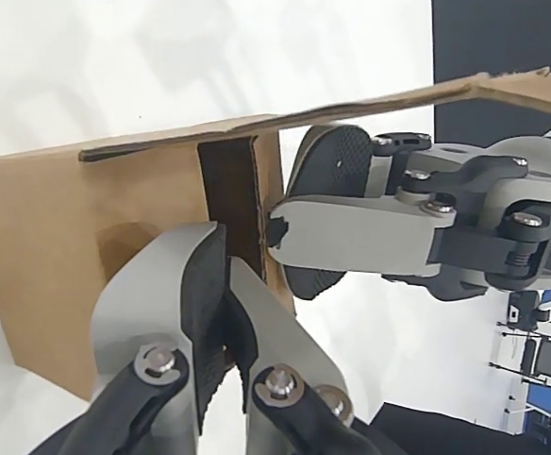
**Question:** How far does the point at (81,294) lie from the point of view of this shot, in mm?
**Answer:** Approximately 124 mm

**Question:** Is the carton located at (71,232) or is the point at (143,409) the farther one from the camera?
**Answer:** The carton located at (71,232)

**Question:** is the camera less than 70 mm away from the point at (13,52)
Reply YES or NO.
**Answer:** NO

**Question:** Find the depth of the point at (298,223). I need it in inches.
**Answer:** Approximately 5.5 in

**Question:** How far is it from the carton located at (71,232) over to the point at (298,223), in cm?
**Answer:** Approximately 6.6 cm

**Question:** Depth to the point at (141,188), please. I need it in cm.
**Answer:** Approximately 11.6 cm

